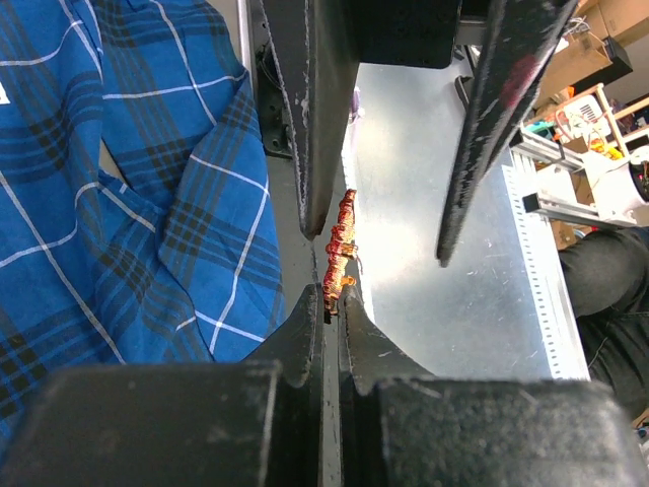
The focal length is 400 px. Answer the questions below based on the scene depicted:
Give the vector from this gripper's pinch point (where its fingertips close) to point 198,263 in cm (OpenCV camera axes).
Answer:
(-10.1, -0.5, 15.2)

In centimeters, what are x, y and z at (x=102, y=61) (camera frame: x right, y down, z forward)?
(-17.8, -14.4, 30.8)

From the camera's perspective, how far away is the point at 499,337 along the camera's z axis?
53.3cm

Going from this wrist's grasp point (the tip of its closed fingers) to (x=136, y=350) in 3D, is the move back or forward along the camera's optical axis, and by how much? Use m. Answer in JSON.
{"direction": "forward", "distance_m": 0.083}

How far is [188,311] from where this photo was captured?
278mm

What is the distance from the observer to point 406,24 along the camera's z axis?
5.63 inches

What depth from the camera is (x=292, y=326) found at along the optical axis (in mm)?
103

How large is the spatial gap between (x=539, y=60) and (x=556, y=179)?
0.811 m

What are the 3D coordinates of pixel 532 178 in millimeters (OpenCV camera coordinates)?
(380, -124, 736)

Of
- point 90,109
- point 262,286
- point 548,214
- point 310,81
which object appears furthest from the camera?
point 548,214

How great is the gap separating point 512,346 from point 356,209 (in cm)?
30.5

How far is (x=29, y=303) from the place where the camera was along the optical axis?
0.733ft

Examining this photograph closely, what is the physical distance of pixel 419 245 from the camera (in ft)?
1.603

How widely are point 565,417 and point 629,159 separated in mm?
966

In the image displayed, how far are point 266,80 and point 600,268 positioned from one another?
73.8cm

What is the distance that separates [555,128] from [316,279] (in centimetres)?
297.5

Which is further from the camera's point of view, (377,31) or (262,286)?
(262,286)

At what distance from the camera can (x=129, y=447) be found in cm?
3.0

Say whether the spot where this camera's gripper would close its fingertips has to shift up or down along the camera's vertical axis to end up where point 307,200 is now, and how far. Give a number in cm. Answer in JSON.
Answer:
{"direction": "up", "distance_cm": 3.4}

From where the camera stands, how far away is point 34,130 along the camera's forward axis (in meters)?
0.271

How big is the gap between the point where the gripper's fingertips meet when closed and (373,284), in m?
0.280

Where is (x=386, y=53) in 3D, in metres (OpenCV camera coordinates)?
(0.023, -0.076, 0.157)

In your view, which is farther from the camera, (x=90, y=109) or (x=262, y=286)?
(x=262, y=286)

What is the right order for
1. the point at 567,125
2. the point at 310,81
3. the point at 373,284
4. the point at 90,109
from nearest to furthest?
the point at 310,81
the point at 90,109
the point at 373,284
the point at 567,125

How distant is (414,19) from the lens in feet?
0.459

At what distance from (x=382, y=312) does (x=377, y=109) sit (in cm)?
26.8

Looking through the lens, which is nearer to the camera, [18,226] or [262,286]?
[18,226]
